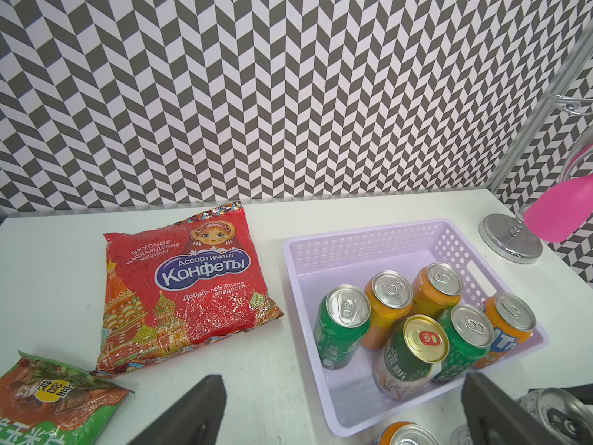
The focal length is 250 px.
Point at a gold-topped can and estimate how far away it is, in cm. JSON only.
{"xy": [416, 351], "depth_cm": 28.4}
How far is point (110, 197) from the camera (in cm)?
48.0
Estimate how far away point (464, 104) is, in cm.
60.6
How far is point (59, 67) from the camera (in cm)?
34.8
